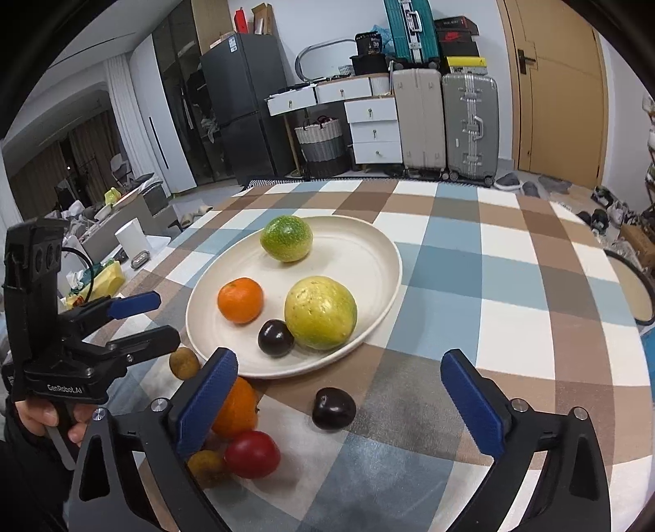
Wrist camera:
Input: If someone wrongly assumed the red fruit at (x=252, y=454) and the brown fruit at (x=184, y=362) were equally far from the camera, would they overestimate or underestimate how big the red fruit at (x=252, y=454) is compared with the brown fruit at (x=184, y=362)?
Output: overestimate
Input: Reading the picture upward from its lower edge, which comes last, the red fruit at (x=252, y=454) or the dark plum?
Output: the dark plum
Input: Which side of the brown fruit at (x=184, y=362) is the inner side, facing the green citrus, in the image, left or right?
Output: right
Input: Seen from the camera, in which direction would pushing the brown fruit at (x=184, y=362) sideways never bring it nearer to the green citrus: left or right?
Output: left
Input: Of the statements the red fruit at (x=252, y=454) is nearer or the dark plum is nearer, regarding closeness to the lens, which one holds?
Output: the red fruit is nearer
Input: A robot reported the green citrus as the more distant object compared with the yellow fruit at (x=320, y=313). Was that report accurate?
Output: yes
